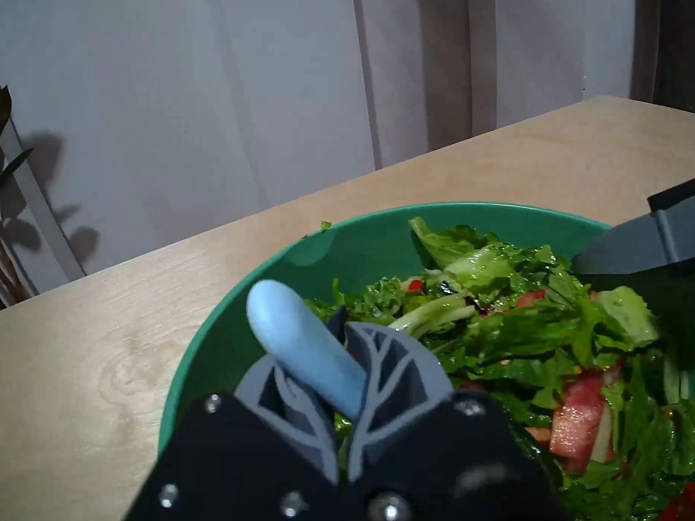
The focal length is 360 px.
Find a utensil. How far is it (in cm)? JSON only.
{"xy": [309, 343], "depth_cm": 9.2}
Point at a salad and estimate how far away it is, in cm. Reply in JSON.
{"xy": [568, 356], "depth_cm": 13.8}
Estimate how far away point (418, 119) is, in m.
1.923
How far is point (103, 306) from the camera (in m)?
0.325
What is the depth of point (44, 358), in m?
0.269
